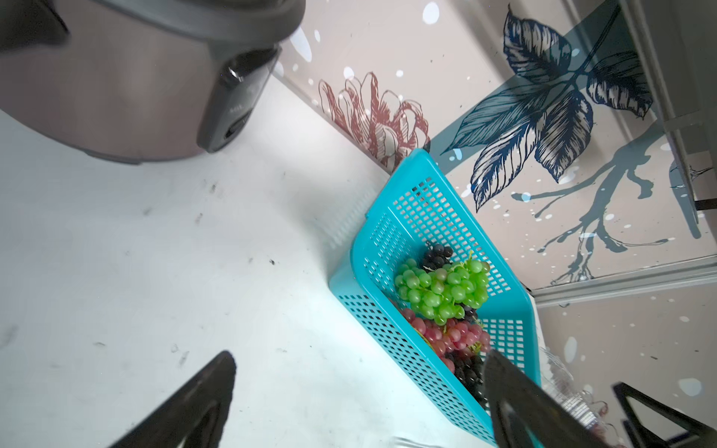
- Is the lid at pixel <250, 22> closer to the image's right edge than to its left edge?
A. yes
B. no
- B. no
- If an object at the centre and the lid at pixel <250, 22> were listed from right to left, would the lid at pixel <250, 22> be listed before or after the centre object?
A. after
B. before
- A. after
